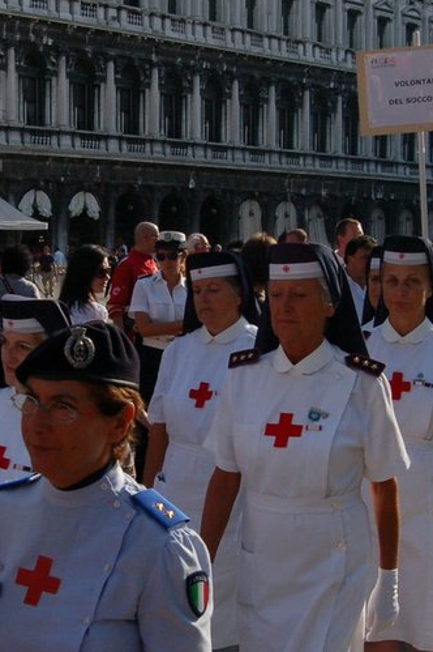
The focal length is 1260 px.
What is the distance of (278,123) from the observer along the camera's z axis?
54.5 metres

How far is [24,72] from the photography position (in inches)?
1729

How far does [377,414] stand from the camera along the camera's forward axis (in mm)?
3579

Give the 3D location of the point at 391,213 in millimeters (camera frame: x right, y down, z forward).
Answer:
(8243, -5278, 60475)

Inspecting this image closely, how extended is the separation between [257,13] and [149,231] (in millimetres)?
45817

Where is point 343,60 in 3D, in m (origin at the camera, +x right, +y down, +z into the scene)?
(5.67, -11.89, 57.68)

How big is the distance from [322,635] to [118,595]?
140cm

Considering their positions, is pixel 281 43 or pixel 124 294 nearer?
pixel 124 294

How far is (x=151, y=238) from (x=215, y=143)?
137 ft

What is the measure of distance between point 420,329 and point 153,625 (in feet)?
8.92

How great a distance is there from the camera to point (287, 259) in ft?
11.9

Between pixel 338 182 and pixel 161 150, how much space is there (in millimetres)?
11245

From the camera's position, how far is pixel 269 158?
53.2 m

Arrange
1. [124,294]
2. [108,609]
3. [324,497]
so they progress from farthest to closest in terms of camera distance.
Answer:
1. [124,294]
2. [324,497]
3. [108,609]

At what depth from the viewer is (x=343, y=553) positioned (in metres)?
3.53

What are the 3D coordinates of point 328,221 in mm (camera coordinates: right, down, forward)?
(4904, -4605, 56497)

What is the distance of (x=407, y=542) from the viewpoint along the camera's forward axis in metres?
4.65

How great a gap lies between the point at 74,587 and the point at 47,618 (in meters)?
0.08

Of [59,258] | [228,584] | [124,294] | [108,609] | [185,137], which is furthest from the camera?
[185,137]

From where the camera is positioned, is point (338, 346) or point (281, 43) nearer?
point (338, 346)

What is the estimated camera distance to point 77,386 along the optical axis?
7.58 feet

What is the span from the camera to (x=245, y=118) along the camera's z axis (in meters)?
53.0
